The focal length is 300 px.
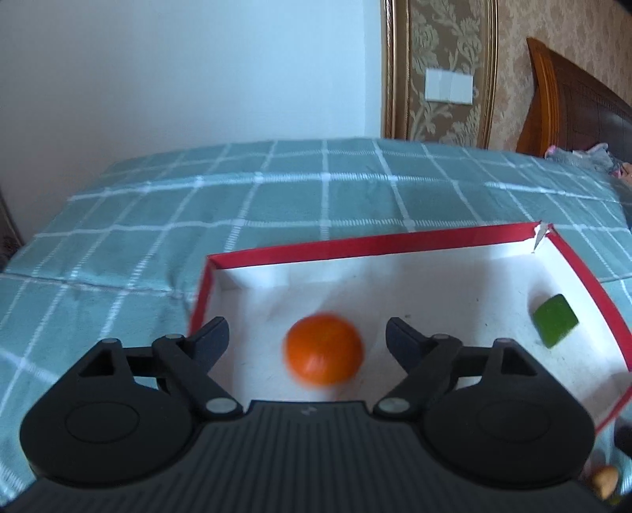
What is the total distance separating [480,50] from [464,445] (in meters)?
0.958

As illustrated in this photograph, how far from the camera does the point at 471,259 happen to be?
233 mm

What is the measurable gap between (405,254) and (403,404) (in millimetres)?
179

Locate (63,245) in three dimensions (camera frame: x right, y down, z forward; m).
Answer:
(-0.329, -0.005, 0.296)

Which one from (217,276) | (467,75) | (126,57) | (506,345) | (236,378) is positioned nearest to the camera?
(506,345)

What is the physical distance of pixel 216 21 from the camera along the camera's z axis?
532mm

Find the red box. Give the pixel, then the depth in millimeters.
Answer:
(371, 244), 223 millimeters

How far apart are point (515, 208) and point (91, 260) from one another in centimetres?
52.5

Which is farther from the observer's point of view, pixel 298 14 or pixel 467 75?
pixel 467 75

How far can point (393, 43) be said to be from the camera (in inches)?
21.95

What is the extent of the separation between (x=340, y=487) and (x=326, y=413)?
21 mm

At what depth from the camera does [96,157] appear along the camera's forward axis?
0.655 metres

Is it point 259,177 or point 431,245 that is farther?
point 259,177

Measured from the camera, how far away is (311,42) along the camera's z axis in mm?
613

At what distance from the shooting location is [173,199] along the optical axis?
1.200 ft

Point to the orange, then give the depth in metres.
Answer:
(324, 349), 0.147 metres

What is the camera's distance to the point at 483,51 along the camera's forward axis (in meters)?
0.601

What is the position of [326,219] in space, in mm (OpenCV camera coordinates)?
(21, -32, 310)

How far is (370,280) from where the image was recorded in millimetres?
227
